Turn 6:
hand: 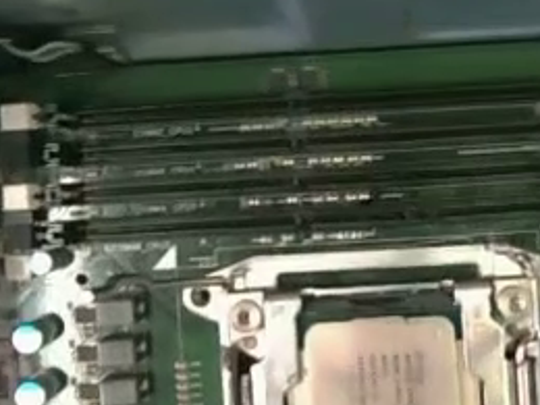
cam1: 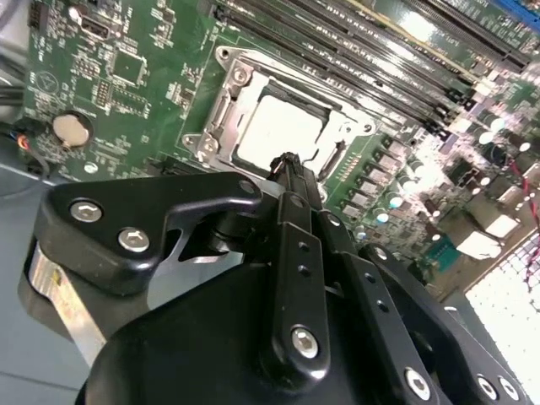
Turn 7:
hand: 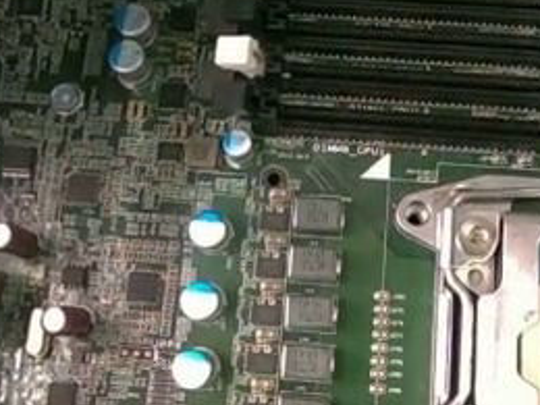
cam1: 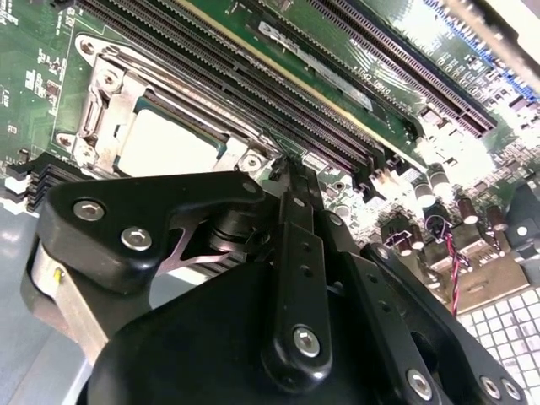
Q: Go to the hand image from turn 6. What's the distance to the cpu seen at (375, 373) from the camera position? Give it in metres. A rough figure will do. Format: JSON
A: {"value_m": 0.21}
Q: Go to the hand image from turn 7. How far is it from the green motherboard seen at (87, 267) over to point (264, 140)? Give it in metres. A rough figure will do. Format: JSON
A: {"value_m": 0.05}
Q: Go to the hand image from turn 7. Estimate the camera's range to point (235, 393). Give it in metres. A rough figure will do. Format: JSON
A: {"value_m": 0.18}
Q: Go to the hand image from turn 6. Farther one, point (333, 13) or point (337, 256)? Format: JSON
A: {"value": "point (337, 256)"}
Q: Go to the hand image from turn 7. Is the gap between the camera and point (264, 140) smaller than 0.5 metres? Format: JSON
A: {"value": true}
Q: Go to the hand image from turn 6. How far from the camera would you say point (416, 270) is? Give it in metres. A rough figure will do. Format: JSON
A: {"value_m": 0.22}
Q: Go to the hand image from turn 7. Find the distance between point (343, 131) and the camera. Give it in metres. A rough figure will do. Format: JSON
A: {"value_m": 0.19}
